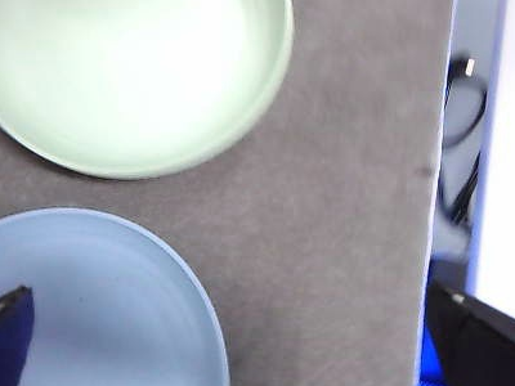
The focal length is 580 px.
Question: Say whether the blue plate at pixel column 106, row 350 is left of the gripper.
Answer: yes

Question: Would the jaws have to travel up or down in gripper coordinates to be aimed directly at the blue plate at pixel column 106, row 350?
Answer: Shift down.

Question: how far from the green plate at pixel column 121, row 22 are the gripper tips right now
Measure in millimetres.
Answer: 335 mm.

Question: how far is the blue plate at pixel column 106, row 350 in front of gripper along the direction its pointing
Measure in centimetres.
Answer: Around 16 cm forward.

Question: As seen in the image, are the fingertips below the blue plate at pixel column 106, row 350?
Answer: No.

